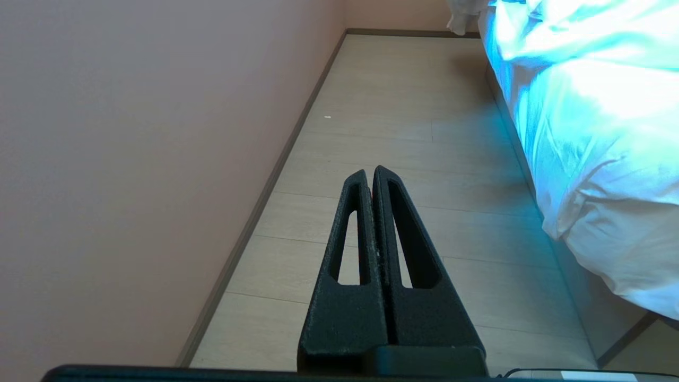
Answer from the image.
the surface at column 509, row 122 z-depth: 148.0cm
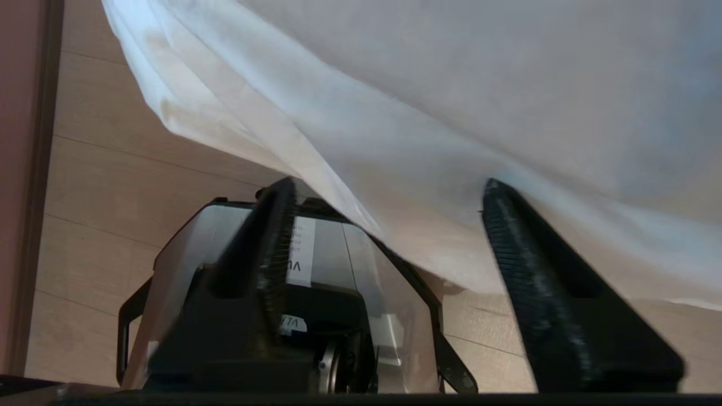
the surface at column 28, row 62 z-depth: 78.6cm
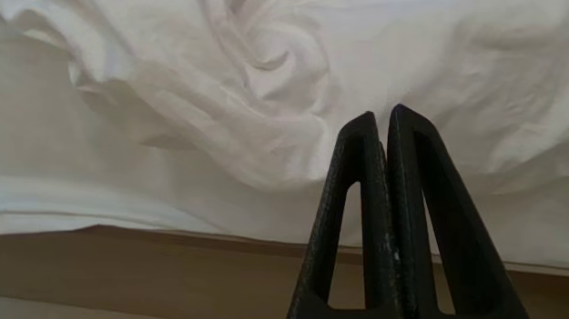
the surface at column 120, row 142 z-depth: 60.1cm
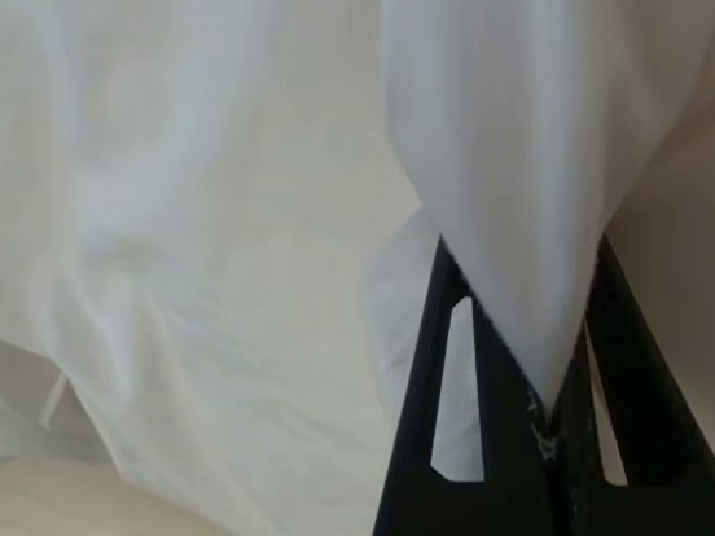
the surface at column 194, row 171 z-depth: 21.0cm
